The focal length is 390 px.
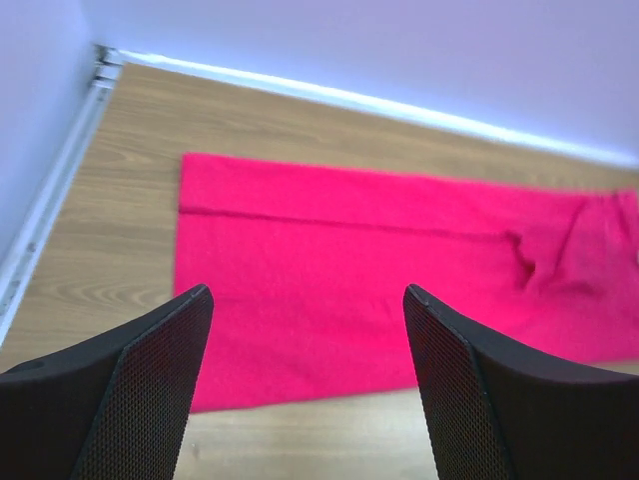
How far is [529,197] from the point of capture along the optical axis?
555mm

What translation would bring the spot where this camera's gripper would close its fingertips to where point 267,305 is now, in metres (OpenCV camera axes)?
(-0.049, 0.042, 0.243)

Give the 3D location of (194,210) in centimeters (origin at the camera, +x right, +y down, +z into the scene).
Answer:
(-13.8, -3.7, 42.1)

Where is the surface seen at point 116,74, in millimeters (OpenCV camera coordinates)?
(-269, -222, 506)

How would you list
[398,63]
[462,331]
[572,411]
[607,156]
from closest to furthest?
[572,411] < [462,331] < [398,63] < [607,156]

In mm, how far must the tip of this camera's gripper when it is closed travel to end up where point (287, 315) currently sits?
251

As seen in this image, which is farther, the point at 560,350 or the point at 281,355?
the point at 560,350

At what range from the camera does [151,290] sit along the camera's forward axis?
14.74 inches

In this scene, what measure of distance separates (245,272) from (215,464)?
0.174 meters

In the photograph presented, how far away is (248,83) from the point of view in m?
0.543

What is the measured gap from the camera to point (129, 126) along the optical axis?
0.459 meters

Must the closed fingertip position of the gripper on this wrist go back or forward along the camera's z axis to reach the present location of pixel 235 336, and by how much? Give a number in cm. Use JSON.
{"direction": "forward", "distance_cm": 22.1}

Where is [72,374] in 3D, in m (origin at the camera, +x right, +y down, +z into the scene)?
(-0.044, 0.023, 0.069)

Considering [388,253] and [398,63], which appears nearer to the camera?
[388,253]

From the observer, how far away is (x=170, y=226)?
410 millimetres

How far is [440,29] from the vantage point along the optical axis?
0.494 m

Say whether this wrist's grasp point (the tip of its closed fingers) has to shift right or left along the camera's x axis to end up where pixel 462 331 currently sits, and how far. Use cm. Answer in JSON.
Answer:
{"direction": "right", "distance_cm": 4.1}

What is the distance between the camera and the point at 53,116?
0.450 m

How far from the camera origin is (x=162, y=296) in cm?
37.4

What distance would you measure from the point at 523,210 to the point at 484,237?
0.292ft

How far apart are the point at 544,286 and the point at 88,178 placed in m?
0.546

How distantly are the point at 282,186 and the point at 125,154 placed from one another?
0.180 meters

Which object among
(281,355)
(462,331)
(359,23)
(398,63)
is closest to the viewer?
(462,331)

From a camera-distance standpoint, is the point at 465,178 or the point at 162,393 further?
the point at 465,178

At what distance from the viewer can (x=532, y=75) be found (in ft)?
1.794

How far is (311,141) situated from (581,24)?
366 millimetres

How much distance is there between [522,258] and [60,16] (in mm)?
625
